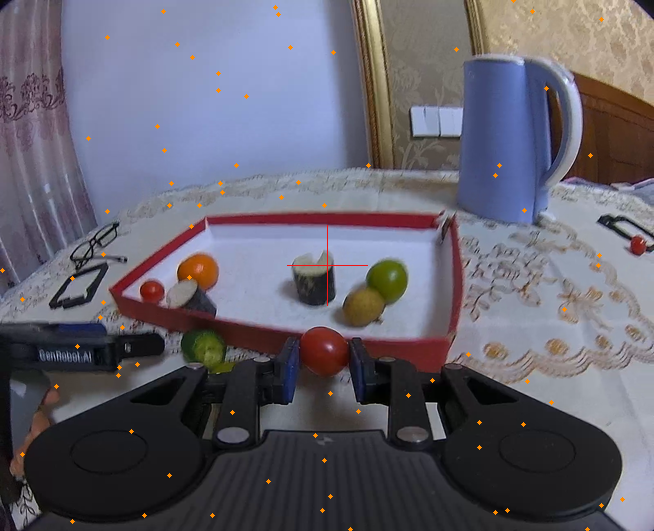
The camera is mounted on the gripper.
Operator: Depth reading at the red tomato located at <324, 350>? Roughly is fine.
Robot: Estimated at 13cm.
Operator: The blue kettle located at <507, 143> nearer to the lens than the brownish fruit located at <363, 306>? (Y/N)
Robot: N
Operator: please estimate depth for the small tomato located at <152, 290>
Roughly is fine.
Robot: Somewhere near 28cm.
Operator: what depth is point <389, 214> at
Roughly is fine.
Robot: Point <389, 214> sits about 33cm away.
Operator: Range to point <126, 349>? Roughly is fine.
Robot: Approximately 17cm.
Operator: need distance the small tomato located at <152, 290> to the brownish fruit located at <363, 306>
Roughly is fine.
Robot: ~21cm
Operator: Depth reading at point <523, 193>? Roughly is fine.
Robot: 33cm or so.
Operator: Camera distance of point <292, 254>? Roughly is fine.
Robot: It's 34cm away.
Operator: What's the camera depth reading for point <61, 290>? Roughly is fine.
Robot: That's 35cm.
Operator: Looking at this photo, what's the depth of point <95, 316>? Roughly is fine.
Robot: Maybe 28cm.
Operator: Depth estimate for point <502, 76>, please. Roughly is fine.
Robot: I'd estimate 28cm.
